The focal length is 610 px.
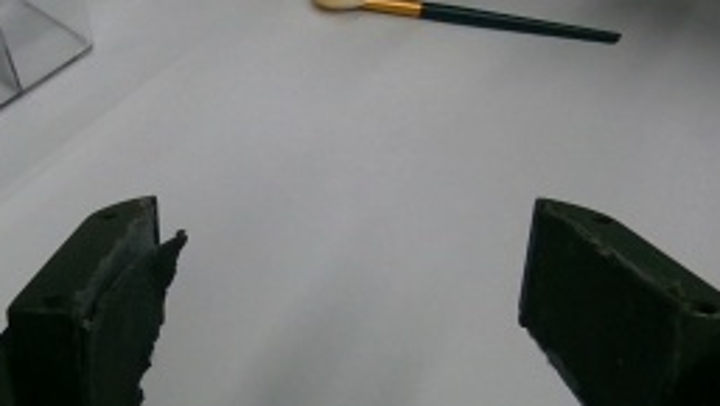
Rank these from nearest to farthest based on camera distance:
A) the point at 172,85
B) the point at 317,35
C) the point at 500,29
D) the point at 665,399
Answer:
the point at 665,399, the point at 172,85, the point at 317,35, the point at 500,29

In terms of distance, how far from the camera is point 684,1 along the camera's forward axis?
1.209 feet

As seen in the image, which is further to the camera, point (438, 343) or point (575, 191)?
point (575, 191)

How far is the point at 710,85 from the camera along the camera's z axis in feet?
1.071

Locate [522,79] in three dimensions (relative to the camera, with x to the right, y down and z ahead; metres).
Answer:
(0.077, -0.059, 0.302)

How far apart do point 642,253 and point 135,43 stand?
245 millimetres

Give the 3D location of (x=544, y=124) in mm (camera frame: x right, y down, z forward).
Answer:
(83, -36, 287)

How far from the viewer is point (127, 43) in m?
0.269

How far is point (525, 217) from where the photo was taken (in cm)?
25.2

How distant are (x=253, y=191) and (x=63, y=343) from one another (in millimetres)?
171

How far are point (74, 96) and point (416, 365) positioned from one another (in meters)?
0.175

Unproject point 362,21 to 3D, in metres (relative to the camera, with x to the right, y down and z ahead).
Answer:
(0.001, -0.091, 0.307)

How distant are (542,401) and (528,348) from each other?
1.8 cm

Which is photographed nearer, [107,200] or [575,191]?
[107,200]

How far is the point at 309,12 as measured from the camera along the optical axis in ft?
0.998

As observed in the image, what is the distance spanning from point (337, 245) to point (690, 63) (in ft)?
0.742

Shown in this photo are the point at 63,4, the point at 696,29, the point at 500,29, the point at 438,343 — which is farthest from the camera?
the point at 696,29

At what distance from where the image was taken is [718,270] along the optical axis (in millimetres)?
255

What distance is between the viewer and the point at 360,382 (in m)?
0.198

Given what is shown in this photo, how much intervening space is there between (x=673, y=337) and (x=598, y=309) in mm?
14

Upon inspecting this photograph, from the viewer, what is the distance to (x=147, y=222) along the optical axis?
0.092 meters

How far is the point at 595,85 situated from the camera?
0.309 m

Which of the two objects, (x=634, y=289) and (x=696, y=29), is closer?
(x=634, y=289)
